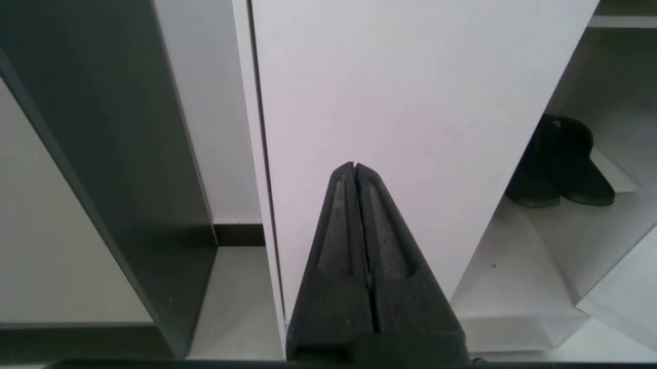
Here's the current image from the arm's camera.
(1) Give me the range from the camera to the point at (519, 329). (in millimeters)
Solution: 627 millimeters
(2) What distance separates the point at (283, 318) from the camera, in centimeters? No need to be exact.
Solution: 52 centimeters
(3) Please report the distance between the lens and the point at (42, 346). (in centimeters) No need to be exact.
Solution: 59 centimeters
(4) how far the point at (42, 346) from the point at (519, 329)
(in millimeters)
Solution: 840 millimeters
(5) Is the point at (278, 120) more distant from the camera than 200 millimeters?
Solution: yep
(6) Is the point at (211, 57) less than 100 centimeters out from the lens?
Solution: yep
